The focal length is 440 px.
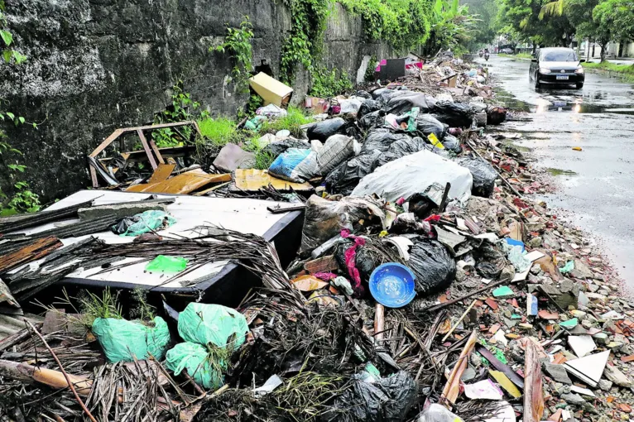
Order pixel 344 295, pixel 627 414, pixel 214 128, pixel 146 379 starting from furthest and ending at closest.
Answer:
pixel 214 128
pixel 344 295
pixel 627 414
pixel 146 379

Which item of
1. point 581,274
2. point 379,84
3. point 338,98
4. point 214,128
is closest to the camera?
point 581,274

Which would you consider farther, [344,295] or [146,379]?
[344,295]

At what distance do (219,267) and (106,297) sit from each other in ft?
2.11

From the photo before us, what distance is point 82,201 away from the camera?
402 cm

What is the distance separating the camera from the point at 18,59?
3.53 metres

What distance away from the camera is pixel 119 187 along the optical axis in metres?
4.64

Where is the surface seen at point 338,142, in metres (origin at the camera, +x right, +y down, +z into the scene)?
(0.26, -0.85, 5.43)

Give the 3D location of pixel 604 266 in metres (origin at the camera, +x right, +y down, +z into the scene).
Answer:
(2.62, 0.51, 4.00)

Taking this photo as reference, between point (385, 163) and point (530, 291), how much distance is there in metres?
2.12

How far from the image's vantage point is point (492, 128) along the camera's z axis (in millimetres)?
9750

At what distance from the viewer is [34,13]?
406 cm

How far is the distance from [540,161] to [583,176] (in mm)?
890

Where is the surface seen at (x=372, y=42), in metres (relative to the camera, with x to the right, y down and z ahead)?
(2.01, -6.14, 15.98)

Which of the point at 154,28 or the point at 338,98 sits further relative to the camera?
the point at 338,98

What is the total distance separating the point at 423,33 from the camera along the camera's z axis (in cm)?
2369

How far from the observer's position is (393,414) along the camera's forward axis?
1.92 m

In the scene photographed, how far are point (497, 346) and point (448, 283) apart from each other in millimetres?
559

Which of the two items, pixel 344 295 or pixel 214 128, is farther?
pixel 214 128

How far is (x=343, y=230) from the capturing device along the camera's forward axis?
372cm

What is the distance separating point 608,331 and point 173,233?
10.3 ft

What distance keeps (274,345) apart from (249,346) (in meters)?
0.18

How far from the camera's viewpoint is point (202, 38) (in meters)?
6.68
